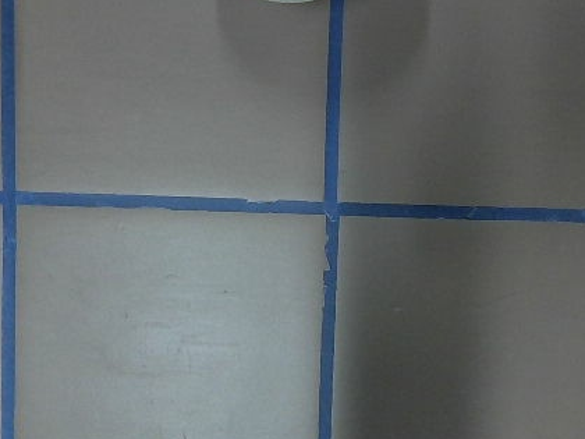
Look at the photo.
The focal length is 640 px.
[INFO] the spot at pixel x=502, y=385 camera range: 48.3 cm.
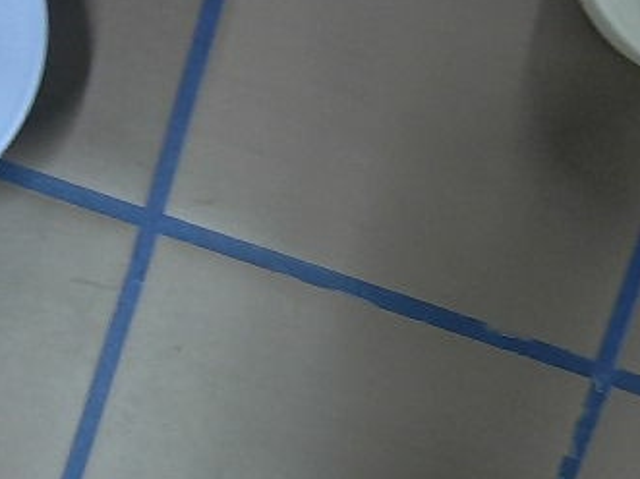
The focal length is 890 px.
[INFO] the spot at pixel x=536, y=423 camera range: 46.0 cm.
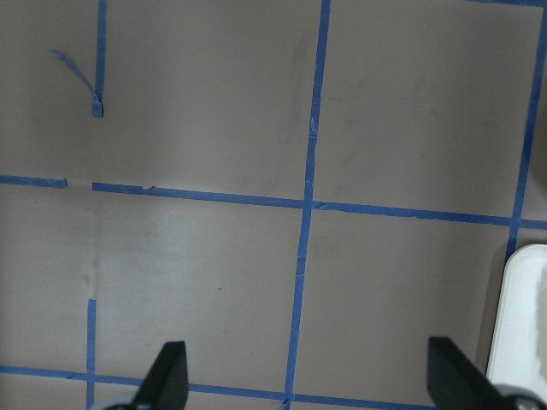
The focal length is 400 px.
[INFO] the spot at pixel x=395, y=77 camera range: 43.7 cm.
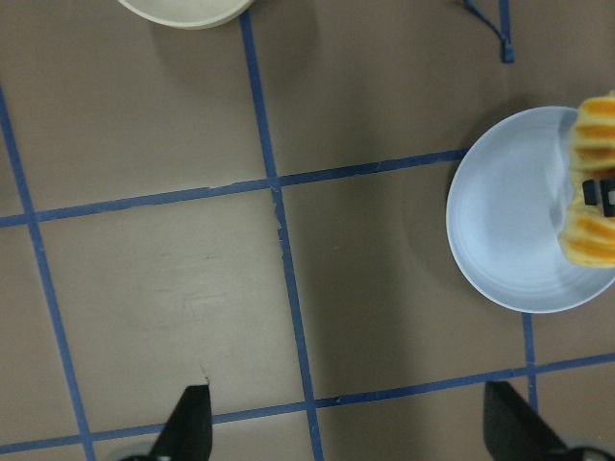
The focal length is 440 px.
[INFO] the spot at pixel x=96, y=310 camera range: 46.0 cm.
